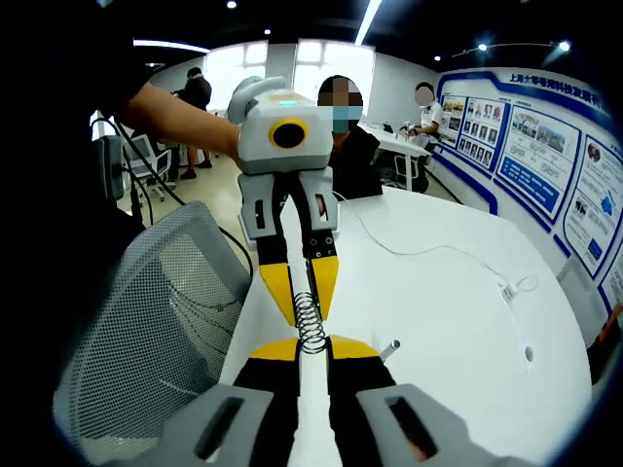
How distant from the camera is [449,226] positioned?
1.849ft

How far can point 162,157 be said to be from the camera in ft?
6.083

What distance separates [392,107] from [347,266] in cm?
455.4

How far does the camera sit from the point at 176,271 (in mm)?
228

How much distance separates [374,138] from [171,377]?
112.4 cm

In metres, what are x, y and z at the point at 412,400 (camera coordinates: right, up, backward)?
(0.030, -0.049, -0.043)

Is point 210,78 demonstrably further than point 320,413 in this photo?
Yes

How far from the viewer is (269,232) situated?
153 mm

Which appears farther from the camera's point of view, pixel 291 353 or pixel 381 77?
pixel 381 77

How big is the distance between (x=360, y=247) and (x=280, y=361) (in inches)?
15.06

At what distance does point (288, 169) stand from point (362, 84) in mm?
4629

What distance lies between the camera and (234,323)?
31.4 cm

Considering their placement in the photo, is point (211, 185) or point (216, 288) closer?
point (216, 288)

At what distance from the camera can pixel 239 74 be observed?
3.322m

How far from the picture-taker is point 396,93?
329.4cm

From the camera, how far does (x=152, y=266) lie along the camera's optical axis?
0.633 ft

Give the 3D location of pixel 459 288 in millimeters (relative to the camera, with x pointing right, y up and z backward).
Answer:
(315, -104, -357)
